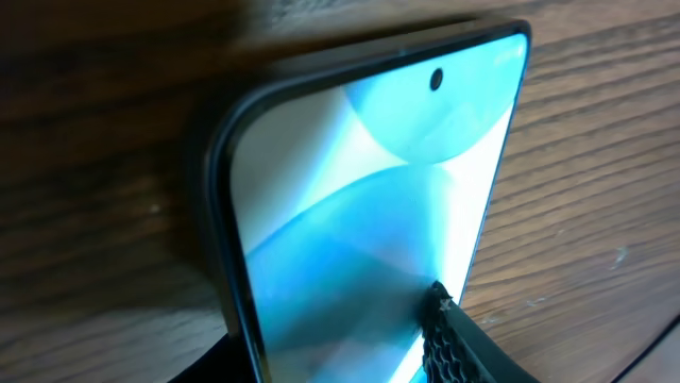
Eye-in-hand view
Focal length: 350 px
Taking depth into account, point (463, 180) and point (629, 277) are eighteen centimetres apart.
A straight line from point (463, 350) to point (662, 228) would be eighteen centimetres long.
Of point (629, 277) and point (463, 180), the shallower in depth is point (463, 180).
